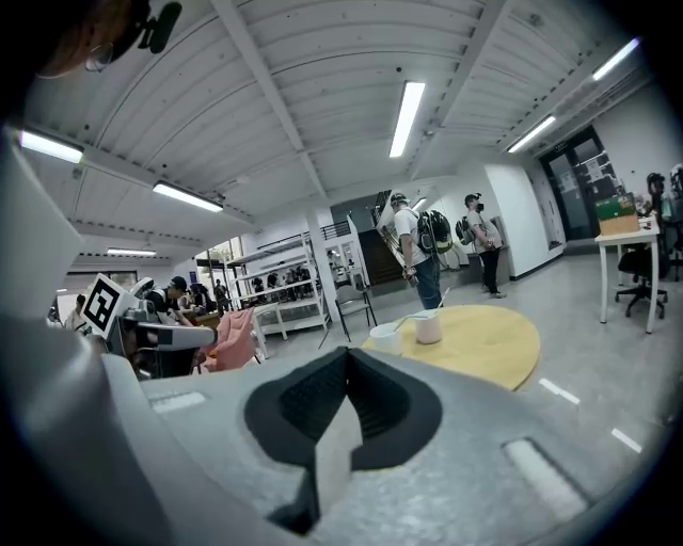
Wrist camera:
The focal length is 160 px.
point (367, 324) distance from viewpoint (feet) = 9.1
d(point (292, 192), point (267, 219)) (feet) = 3.4
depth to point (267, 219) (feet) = 12.2
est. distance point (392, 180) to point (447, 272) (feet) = 9.1
